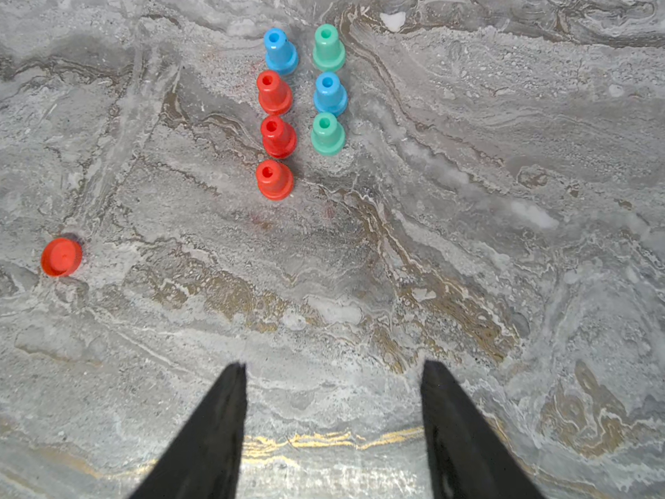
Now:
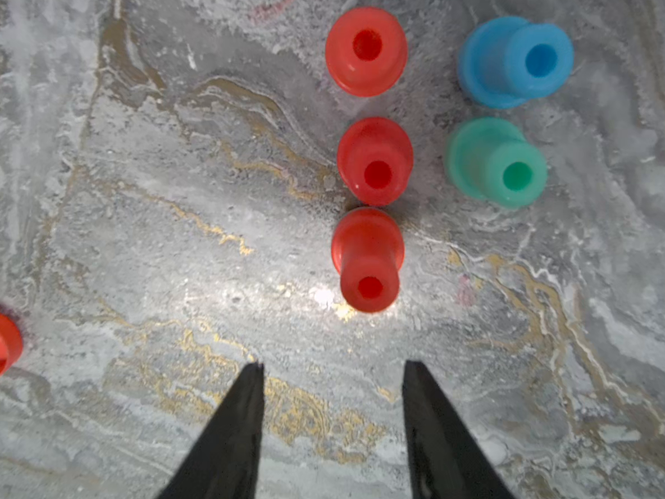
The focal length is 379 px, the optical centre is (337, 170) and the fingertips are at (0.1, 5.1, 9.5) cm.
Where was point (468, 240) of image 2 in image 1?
[328, 182]
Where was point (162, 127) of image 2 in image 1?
[184, 136]
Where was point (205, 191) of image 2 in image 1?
[200, 165]
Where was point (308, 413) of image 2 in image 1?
[242, 295]
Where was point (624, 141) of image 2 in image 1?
[392, 132]
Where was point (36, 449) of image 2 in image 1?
[65, 340]
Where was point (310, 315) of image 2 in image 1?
[248, 229]
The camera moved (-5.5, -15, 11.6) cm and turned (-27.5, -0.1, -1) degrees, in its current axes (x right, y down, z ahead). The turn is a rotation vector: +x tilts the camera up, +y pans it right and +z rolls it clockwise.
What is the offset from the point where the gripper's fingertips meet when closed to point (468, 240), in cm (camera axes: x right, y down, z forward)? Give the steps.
Match in image 1: (328, 182)
Lens distortion: small
Corrected for the turn = (328, 182) rotated by (27.5, 0.1, 1) degrees = (329, -12)
Disparity in y = -12 − 240 = -252 px
Pixels from centre = -12 − 170 = -182 px
Depth = (focal length × move down − pixels from centre × move ahead) ÷ disparity = (379 × (-15) − (-182) × 11.6) ÷ (-252) = (-5685 − (-2111.2)) ÷ (-252) = -3573.8 ÷ (-252) = 14.2 cm
Right of the camera ≈ 4.9 cm
Down from the camera ≈ 2.4 cm
From the fingertips = (right, down, depth) − fingertips = (4.9, 2.4, 14.2) − (0.1, 5.1, 9.5) = (4.8, -2.7, 4.7) cm
Is that point where the fingertips would close? no
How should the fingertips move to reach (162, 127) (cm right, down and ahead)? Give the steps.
Match in image 1: (184, 136)
Lens distortion: small
Corrected for the turn = (184, 136) rotated by (27.5, 0.1, 1) degrees = (159, -76)
Disparity in y = -76 − 127 = -203 px
Pixels from centre = -76 − 170 = -246 px
Depth = (focal length × move down − pixels from centre × move ahead) ÷ disparity = (379 × (-15) − (-246) × 11.6) ÷ (-203) = (-5685 − (-2853.6)) ÷ (-203) = -2831.4 ÷ (-203) = 13.9 cm
Right of the camera = (x − centre x) × depth ÷ focal length = (162 − 337) × 13.9 ÷ 379 = -6.4 cm
Down from the camera = (y − centre y) × depth ÷ focal length = (127 − 170) × 13.9 ÷ 379 = -1.6 cm
From the fingertips = (right, down, depth) − fingertips = (-6.4, -1.6, 13.9) − (0.1, 5.1, 9.5) = (-6.5, -6.7, 4.4) cm
Is that point where the fingertips would close? no
